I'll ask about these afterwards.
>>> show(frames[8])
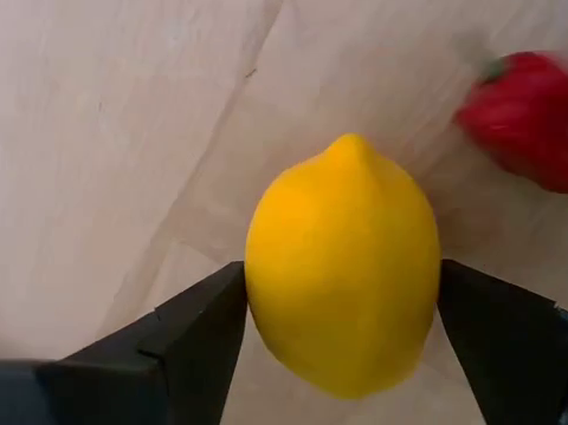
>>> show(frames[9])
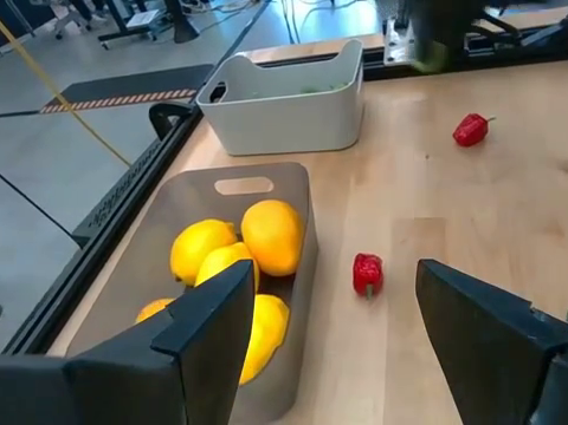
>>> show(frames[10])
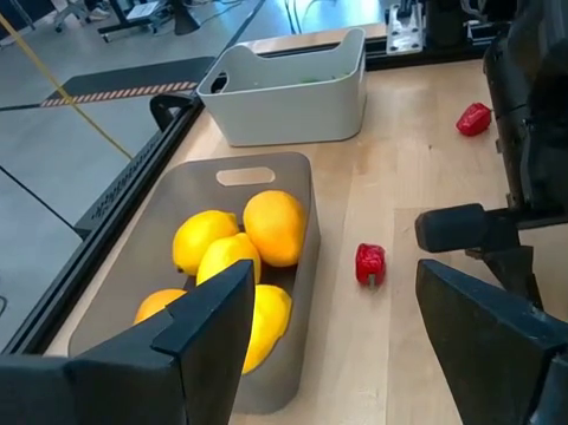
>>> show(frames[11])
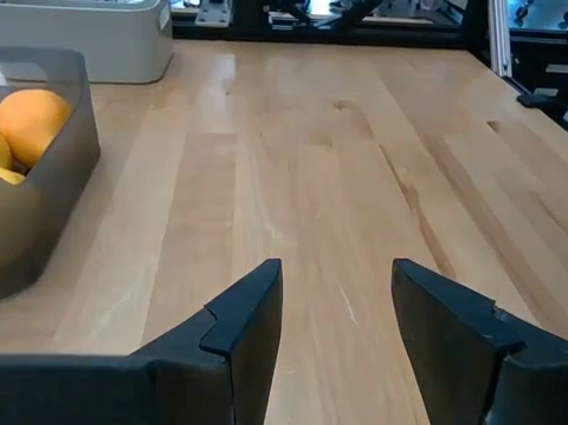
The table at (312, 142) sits 37.8 centimeters from the camera.
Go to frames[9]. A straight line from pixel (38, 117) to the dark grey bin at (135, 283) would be 352.1 centimeters long.
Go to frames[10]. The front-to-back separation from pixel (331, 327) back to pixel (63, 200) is 181.6 centimeters.
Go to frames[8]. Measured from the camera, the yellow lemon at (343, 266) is 8.3 centimeters away.
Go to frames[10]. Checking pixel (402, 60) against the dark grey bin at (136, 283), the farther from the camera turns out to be pixel (402, 60).
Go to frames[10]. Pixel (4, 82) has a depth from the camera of 393.2 centimeters.
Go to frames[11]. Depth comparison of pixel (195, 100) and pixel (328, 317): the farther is pixel (195, 100).
